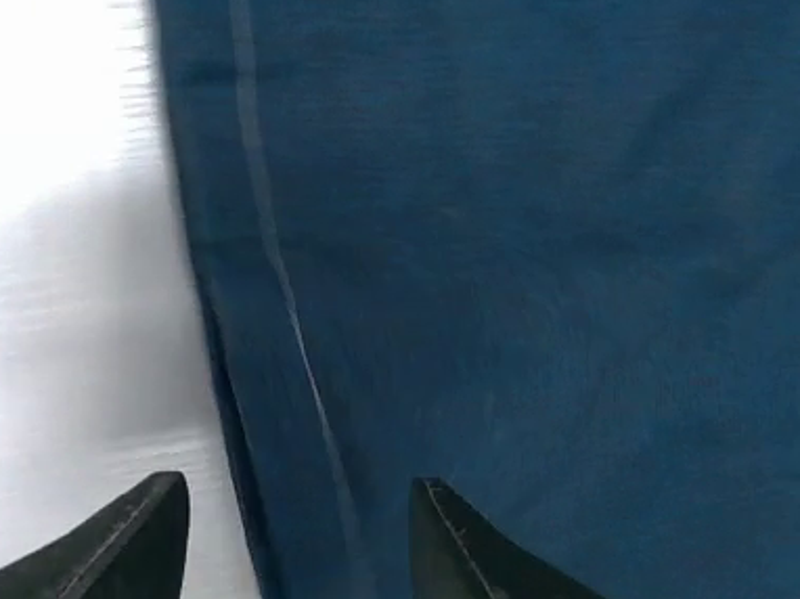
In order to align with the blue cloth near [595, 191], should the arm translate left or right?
right

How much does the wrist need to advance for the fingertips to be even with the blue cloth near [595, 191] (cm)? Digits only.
11.4

